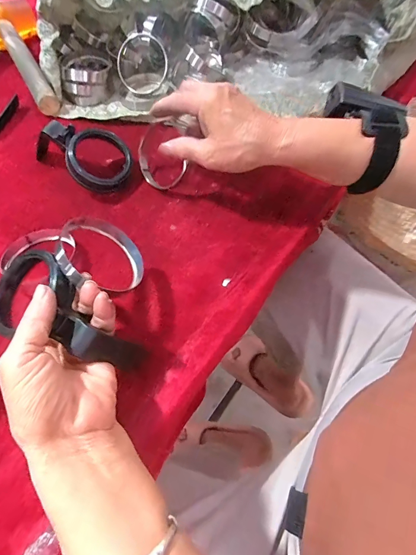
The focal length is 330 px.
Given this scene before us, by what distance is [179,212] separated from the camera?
1.169ft

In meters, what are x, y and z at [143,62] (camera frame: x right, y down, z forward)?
(-0.097, -0.318, 0.479)

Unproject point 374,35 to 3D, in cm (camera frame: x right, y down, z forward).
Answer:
(22.6, -33.2, 46.2)

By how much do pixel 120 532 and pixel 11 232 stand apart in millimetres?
306

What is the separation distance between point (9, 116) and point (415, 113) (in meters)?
0.678

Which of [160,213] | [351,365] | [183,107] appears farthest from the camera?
[351,365]

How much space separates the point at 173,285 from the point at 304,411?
1.827ft

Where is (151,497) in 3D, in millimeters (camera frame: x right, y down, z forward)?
(-35, 130, 198)

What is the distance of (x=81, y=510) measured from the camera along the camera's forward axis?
0.178 metres

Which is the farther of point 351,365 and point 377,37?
point 377,37

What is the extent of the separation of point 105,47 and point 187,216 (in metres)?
0.353

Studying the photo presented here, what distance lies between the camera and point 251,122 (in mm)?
282

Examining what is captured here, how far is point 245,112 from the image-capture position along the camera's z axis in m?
0.284

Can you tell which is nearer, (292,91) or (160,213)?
(160,213)

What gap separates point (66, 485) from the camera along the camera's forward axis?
7.15 inches

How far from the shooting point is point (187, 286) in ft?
1.020

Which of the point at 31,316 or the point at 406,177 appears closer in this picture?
the point at 31,316

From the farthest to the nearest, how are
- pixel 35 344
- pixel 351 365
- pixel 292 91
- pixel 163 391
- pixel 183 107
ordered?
pixel 292 91 > pixel 351 365 > pixel 183 107 > pixel 163 391 > pixel 35 344

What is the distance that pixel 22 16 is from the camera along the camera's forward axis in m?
0.547

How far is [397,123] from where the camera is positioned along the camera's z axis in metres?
0.279

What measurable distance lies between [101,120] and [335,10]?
36.0 centimetres

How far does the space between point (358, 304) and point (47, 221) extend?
377 mm

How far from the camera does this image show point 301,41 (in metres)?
0.486
